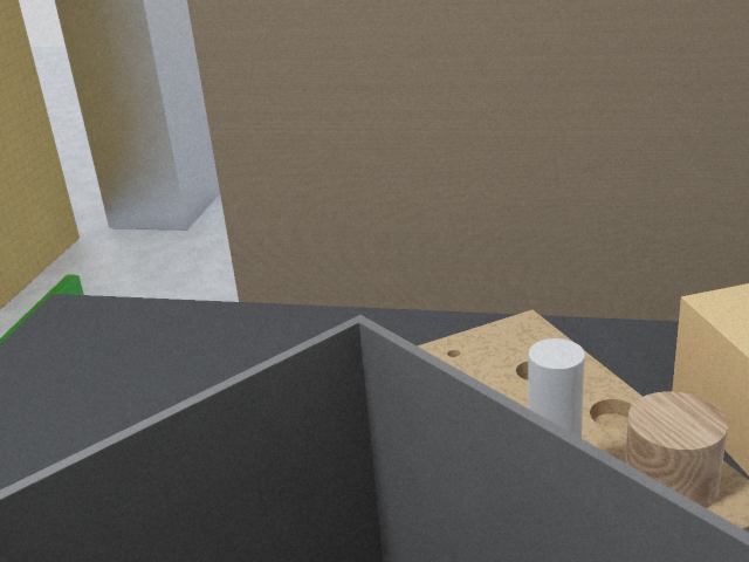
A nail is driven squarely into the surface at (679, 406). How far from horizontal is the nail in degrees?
approx. 90 deg
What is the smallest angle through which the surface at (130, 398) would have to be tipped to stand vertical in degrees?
approx. 90 deg
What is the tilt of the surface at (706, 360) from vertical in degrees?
approx. 0 deg
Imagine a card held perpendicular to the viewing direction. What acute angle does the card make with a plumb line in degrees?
approx. 29 deg
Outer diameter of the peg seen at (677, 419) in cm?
approx. 3.4 cm
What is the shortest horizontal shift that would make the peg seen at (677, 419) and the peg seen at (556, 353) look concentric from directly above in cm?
approx. 4.5 cm
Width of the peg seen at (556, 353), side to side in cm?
approx. 1.9 cm
